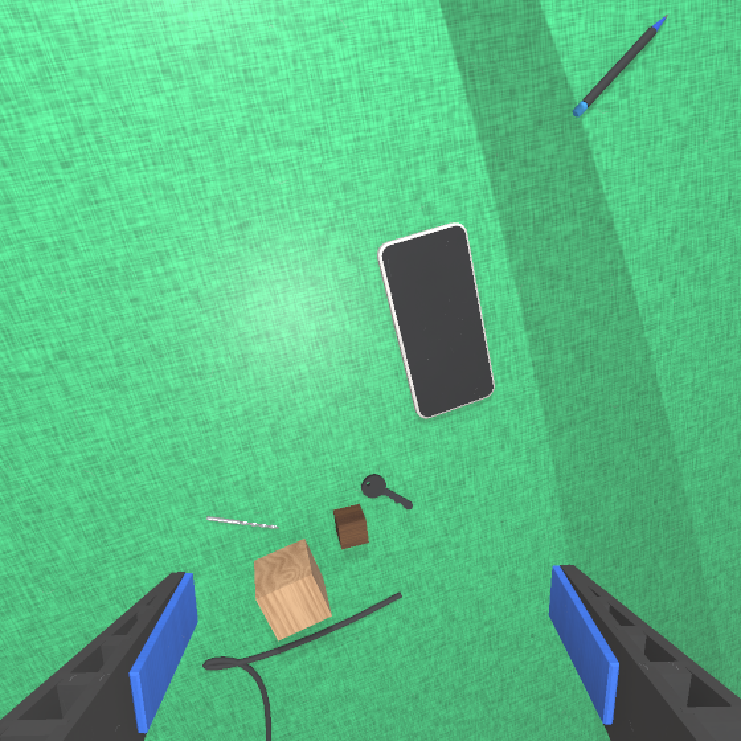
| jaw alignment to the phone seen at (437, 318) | right by 5 cm / up by 5 cm |
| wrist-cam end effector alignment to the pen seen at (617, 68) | right by 18 cm / up by 23 cm |
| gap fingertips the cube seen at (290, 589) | 27 cm |
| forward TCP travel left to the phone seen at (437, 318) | 26 cm |
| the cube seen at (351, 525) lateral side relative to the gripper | left |
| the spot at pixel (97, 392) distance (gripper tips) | 28 cm |
